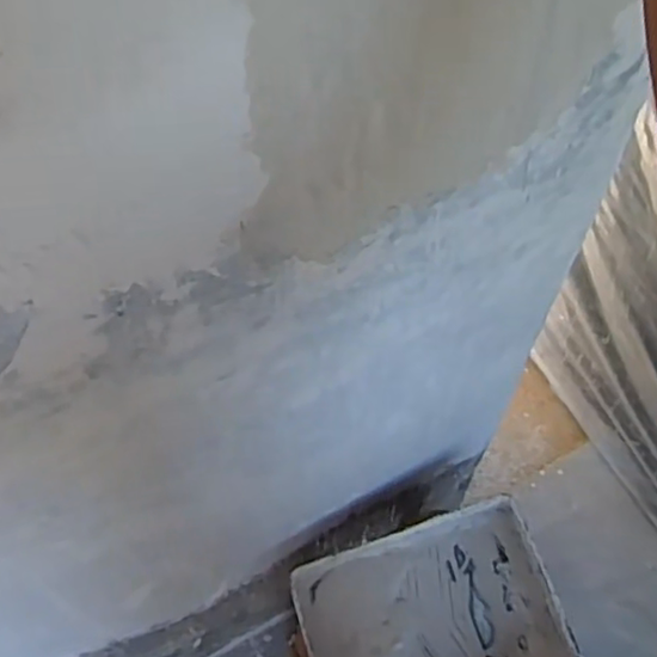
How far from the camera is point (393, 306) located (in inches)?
28.15

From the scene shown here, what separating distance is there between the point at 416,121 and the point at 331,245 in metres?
0.118

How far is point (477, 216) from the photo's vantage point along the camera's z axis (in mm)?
670

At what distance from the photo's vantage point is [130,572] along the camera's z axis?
892mm

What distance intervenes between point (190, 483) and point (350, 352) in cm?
21.9

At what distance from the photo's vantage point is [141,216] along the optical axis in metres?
0.473

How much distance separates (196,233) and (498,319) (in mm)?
451

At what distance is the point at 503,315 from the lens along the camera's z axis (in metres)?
0.858

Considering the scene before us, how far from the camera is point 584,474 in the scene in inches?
63.42

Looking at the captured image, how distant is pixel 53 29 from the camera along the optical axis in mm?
356

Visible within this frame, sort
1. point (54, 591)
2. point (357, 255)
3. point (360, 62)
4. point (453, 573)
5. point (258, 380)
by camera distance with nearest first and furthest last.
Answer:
1. point (360, 62)
2. point (357, 255)
3. point (258, 380)
4. point (54, 591)
5. point (453, 573)

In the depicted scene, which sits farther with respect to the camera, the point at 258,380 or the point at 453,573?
the point at 453,573

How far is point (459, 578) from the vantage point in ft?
3.577

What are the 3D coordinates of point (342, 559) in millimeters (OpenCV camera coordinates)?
(20, 332, 1079)

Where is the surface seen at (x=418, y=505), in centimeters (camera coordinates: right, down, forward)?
(16.0, 31.4, 133.0)

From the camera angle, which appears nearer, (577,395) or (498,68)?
(498,68)

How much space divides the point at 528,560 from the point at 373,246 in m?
0.650

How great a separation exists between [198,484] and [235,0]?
0.534 m

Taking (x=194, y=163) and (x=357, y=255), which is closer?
(x=194, y=163)

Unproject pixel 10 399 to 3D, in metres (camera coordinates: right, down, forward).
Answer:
(-0.227, 0.051, 0.541)

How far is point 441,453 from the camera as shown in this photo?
116.0 centimetres

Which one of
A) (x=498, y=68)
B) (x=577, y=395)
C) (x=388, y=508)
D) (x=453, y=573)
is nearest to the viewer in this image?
(x=498, y=68)

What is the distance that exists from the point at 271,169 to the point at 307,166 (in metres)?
0.028
